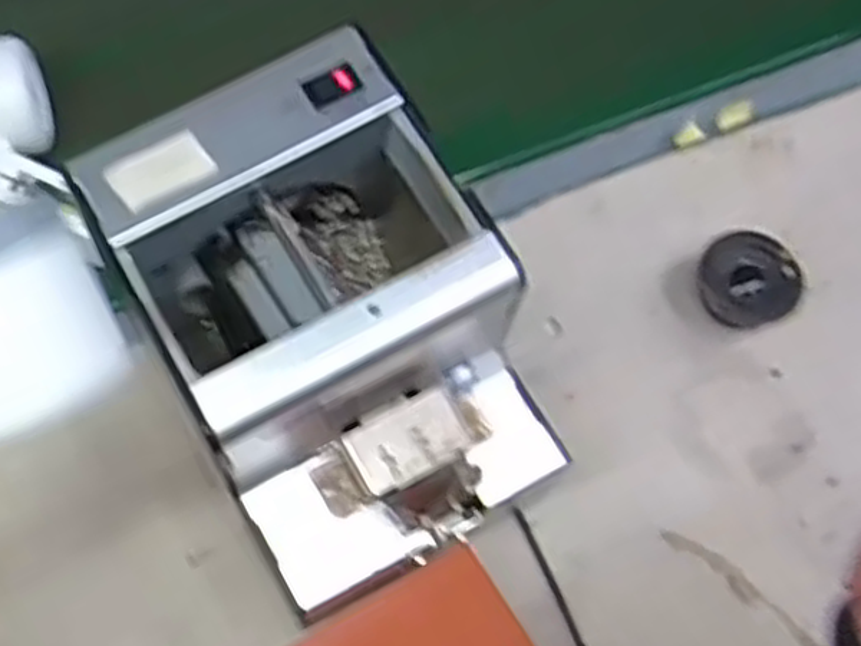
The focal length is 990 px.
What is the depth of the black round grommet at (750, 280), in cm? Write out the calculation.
Edges: (695, 280), (804, 280)
Actual size: about 5.3 cm
Apparent size = 804 - 695 = 109 px
Depth = focal length * actual size / apparent size = 990 * 5.3 / 109 = 48.1 cm
